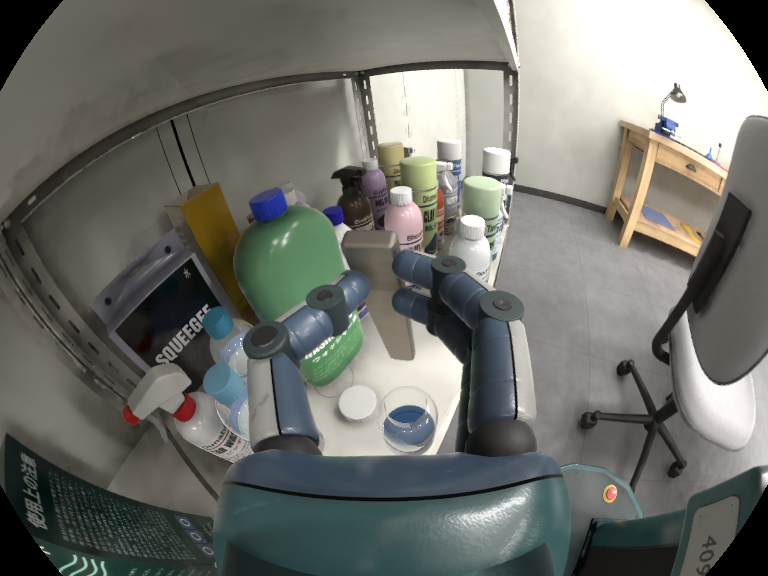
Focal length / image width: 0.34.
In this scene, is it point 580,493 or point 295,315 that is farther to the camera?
point 580,493

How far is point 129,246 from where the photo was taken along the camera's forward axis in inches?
10.99

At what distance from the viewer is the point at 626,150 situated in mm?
1174

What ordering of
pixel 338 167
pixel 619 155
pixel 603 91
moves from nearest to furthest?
1. pixel 338 167
2. pixel 603 91
3. pixel 619 155

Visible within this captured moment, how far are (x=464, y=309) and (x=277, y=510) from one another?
0.074m

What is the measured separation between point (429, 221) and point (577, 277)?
122.8 centimetres

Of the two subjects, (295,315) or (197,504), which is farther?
(197,504)

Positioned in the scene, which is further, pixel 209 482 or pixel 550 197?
pixel 550 197

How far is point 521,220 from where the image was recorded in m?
1.659

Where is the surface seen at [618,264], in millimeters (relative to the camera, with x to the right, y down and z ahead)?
(1529, -153, 1202)

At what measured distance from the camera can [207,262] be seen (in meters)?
0.309

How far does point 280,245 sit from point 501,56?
0.554m

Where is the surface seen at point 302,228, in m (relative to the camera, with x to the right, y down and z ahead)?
(-0.080, -0.058, 0.242)

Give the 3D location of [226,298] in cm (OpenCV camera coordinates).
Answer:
(-25.5, 1.7, 36.7)

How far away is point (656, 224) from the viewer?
1095 mm

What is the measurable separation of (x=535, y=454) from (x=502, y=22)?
0.249 metres

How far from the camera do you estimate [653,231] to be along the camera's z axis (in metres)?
1.100

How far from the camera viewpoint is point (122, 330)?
189 mm

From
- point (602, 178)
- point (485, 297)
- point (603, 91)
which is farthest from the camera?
point (602, 178)

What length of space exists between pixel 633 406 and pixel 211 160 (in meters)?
1.519

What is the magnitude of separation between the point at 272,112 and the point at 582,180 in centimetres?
234.4

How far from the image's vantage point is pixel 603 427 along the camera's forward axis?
60.6 cm

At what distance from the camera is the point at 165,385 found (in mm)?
174
